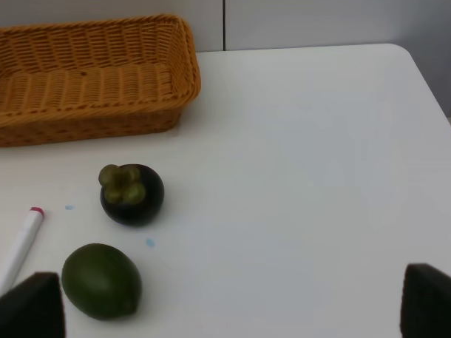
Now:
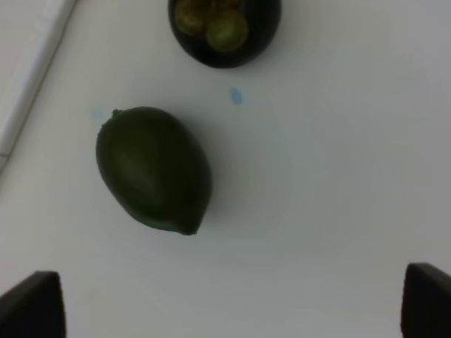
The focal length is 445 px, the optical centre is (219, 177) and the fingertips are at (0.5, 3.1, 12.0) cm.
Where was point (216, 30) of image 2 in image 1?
[128, 192]
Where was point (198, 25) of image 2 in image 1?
[118, 195]
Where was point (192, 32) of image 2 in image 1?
[115, 200]
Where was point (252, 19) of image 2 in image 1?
[147, 185]
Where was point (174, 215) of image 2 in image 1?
[120, 301]
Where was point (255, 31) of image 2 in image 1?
[150, 191]
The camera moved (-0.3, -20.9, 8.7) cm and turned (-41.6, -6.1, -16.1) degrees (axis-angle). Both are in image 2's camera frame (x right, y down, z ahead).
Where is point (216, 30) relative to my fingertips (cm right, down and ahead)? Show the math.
Match in image 1: (128, 192)
Lens distortion: small
Without the rotation = (128, 192) rotated by (41.6, 6.1, 16.1) degrees = (213, -215)
Shift in y = -215 - 30 = -245 px
Pixels from centre = -215 - 177 = -392 px
Depth = (focal length * move down - pixels from centre * move ahead) / shift = (445 * (-20.9) - (-392) * 8.7) / (-245) = (-9300.5 - (-3410.4)) / (-245) = -5890.1 / (-245) = 24.0 cm
Right of the camera = (x - centre x) * depth / focal length = (216 - 219) * 24.0 / 445 = -0.2 cm
Down from the camera = (y - centre y) * depth / focal length = (30 - 177) * 24.0 / 445 = -7.9 cm
From the fingertips = (right, down, depth) - fingertips = (-0.2, -7.9, 24.0) - (0.5, 3.1, 12.0) = (-0.7, -11.0, 12.0) cm
Is that point where the fingertips would close? no
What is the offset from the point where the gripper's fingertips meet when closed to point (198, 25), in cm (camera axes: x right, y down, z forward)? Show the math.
Match in image 1: (118, 195)
Lens distortion: small
Without the rotation = (118, 195) rotated by (41.6, 6.1, 16.1) degrees = (200, -213)
Shift in y = -213 - 25 = -238 px
Pixels from centre = -213 - 177 = -390 px
Depth = (focal length * move down - pixels from centre * move ahead) / shift = (445 * (-20.9) - (-390) * 8.7) / (-238) = (-9300.5 - (-3393)) / (-238) = -5907.5 / (-238) = 24.8 cm
Right of the camera = (x - centre x) * depth / focal length = (198 - 219) * 24.8 / 445 = -1.2 cm
Down from the camera = (y - centre y) * depth / focal length = (25 - 177) * 24.8 / 445 = -8.5 cm
From the fingertips = (right, down, depth) - fingertips = (-1.2, -8.5, 24.8) - (0.5, 3.1, 12.0) = (-1.7, -11.6, 12.8) cm
Is that point where the fingertips would close? no
